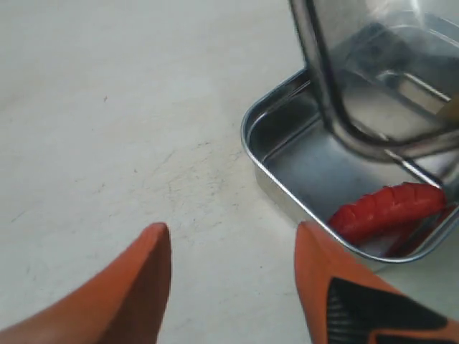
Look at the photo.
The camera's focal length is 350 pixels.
Input: Position of the sausage w.r.t. the fingertips, camera axes x right, y up, z backward, in cm.
Output: (10.9, -0.5, -12.8)
